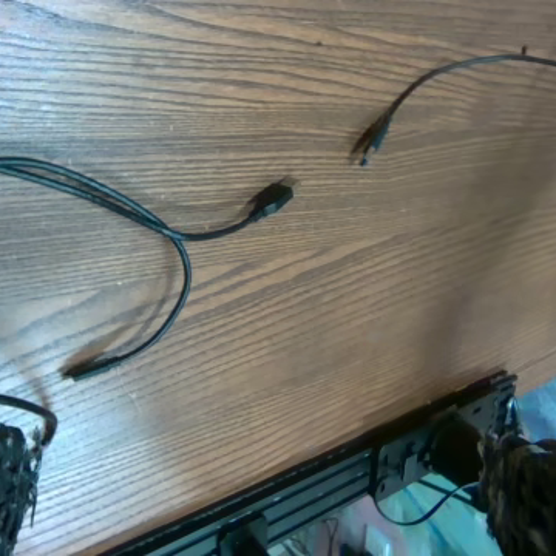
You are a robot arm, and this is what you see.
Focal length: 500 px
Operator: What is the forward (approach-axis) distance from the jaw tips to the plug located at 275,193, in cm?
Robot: 28.3 cm
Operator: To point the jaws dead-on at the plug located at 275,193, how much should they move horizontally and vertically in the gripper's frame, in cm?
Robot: 0.7 cm right, 3.3 cm down
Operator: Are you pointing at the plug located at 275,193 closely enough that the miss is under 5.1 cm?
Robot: yes
